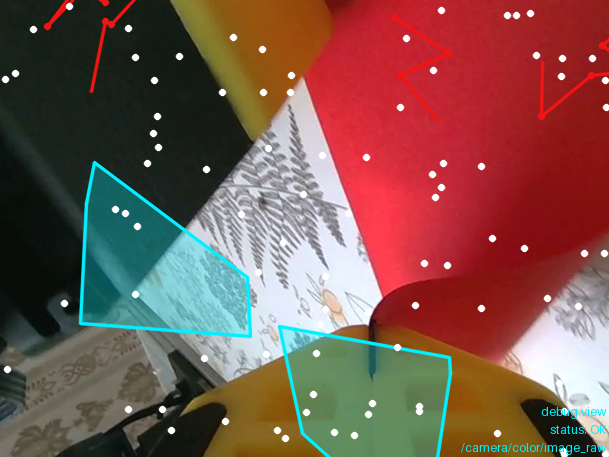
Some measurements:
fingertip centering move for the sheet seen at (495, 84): Right by 2.4 cm / up by 4.8 cm.
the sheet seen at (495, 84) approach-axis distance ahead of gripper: 2.0 cm.
